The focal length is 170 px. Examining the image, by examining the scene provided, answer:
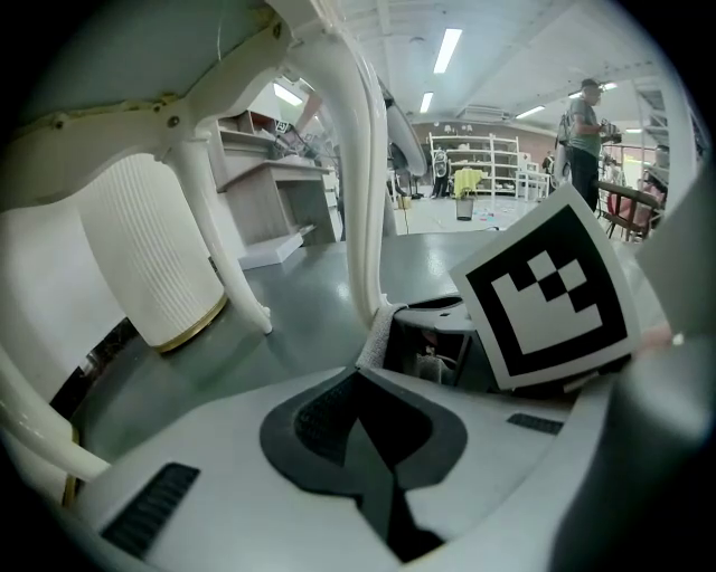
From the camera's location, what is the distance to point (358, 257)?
0.154m

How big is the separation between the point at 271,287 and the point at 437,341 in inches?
18.54

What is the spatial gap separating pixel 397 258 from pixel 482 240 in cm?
31.3

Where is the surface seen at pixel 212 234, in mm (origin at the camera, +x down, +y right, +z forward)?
(-75, -202, 191)

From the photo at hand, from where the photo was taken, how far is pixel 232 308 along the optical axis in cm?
40.5

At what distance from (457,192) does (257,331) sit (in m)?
4.723

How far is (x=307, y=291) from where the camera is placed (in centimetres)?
40.8

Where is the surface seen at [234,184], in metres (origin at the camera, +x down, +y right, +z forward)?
(-0.561, -0.661, 0.726)

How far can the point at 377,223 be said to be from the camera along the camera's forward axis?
0.473 ft

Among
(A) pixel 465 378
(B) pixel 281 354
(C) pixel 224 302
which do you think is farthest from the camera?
(C) pixel 224 302

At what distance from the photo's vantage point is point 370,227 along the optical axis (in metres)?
0.142

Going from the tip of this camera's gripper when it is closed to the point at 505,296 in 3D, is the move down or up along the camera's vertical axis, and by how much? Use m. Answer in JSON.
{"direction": "up", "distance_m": 0.049}

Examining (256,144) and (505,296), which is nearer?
(505,296)

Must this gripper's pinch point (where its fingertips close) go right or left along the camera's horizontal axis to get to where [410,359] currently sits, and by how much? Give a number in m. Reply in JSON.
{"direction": "right", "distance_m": 0.048}

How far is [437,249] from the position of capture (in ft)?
1.557

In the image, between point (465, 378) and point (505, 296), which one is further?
point (465, 378)

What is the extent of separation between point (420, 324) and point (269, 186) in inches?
36.85

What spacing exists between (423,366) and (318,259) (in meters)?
0.493

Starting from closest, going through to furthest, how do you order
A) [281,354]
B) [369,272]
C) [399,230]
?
[369,272]
[281,354]
[399,230]

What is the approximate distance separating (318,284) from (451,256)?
0.362 meters

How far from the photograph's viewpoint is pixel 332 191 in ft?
4.590

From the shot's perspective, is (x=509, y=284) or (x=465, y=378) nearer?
(x=509, y=284)

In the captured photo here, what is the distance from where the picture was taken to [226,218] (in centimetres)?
83.1

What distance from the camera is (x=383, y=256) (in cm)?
49.8

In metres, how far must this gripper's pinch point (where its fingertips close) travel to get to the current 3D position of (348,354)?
0.129

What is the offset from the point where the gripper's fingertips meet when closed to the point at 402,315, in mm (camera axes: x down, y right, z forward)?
(-28, 33, 36)

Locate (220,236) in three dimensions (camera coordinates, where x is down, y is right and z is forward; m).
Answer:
(-0.074, -0.194, 0.202)
